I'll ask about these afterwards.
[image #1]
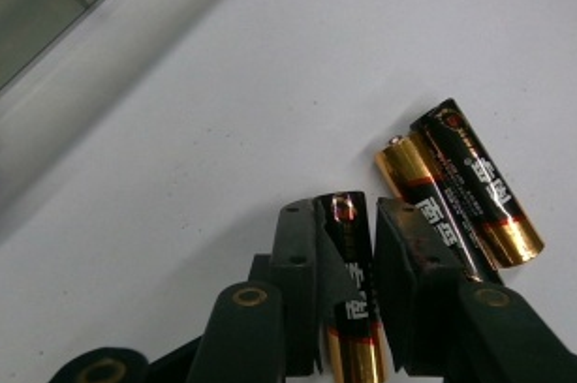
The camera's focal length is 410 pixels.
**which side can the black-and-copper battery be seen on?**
right

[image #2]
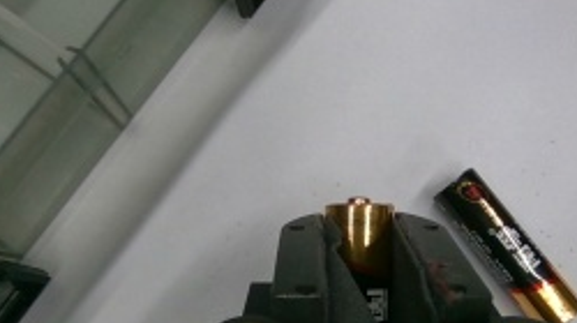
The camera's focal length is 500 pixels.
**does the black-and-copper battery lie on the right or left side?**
right

